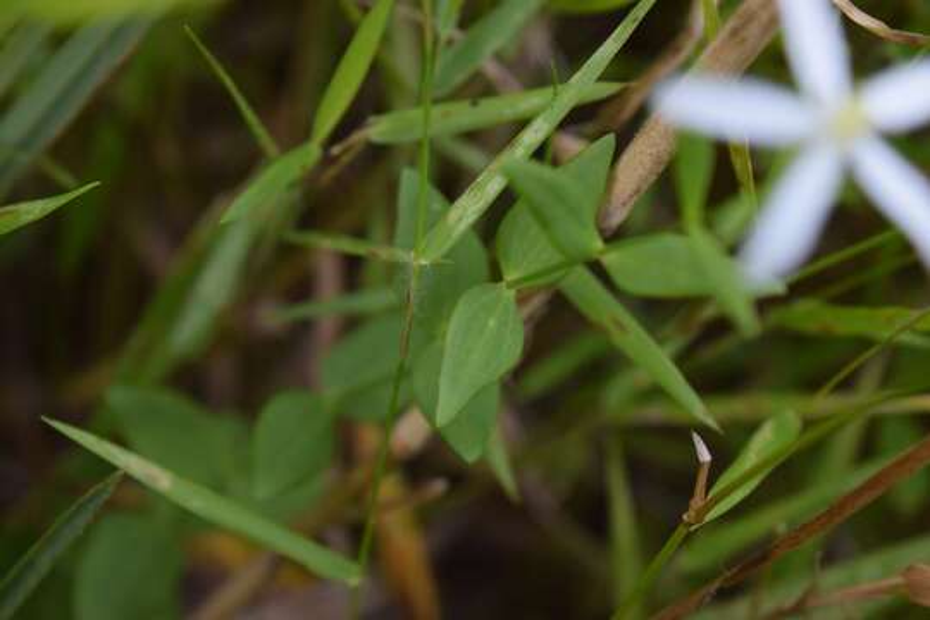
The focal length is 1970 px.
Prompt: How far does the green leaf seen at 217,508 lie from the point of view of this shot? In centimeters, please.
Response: About 18.0 cm from the camera.

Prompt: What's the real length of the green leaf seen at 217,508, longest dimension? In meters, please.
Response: It comes to about 0.032 m.

